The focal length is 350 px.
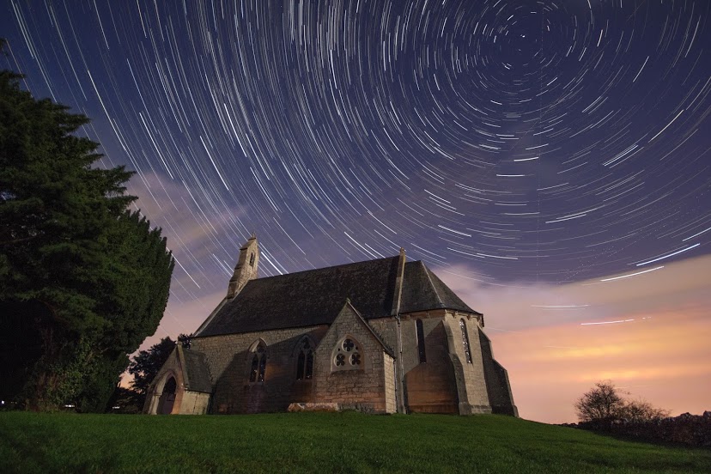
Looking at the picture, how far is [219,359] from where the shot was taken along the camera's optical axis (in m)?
27.8

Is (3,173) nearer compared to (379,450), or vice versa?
(379,450)

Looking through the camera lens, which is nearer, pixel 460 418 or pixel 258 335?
pixel 460 418

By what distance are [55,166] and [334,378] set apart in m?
18.2

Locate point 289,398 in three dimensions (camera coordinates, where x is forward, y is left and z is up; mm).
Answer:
(24094, 4558, -11231)

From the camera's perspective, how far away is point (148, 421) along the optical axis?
13.6 m

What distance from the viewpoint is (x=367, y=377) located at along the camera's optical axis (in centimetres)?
2017

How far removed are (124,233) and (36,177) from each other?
5.34m

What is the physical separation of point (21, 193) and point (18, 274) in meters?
3.63

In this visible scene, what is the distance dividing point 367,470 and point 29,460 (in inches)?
252

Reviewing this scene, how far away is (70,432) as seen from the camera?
9.52 m

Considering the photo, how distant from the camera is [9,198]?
15.8 m

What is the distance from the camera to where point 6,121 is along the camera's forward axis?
15.6 metres

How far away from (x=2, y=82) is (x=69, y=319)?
1151 cm

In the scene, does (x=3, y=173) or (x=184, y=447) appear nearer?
(x=184, y=447)

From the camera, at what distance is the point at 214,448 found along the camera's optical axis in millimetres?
8391

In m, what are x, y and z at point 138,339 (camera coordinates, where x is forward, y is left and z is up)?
(24.84, 15.51, -7.34)

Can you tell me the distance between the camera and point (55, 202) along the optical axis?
1595 cm

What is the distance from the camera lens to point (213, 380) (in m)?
27.0

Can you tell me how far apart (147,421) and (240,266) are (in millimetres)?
23625

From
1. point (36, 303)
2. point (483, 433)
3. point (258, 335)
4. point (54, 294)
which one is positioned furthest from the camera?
point (258, 335)

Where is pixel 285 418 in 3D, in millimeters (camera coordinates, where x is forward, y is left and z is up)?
(16328, 3291, -8540)

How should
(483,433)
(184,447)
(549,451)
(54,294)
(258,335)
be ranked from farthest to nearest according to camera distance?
1. (258,335)
2. (54,294)
3. (483,433)
4. (549,451)
5. (184,447)
